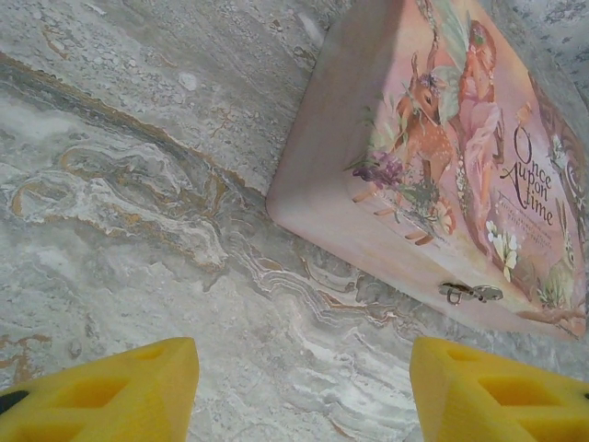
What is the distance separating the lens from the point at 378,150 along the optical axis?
15.5 cm

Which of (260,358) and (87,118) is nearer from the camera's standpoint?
(87,118)

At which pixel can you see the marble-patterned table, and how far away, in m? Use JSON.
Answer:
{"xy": [138, 184], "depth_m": 0.180}

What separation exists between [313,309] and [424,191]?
0.343 ft

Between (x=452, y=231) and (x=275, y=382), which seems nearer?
(x=452, y=231)

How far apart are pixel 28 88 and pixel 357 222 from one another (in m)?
0.16

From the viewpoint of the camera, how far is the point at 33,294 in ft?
0.49

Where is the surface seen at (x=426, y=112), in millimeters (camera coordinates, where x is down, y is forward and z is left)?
(-55, 181, -64)

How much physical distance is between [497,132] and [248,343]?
201mm

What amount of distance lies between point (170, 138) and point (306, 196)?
0.08m

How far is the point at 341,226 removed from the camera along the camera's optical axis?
192mm

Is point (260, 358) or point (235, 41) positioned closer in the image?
point (260, 358)

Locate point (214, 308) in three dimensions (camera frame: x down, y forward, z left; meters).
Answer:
(0.046, 0.193, 0.045)

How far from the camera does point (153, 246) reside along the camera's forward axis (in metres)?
0.18

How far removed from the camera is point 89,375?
0.07m

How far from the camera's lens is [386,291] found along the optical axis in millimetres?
271

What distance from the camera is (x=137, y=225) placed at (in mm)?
176

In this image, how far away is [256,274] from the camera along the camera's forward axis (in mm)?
210
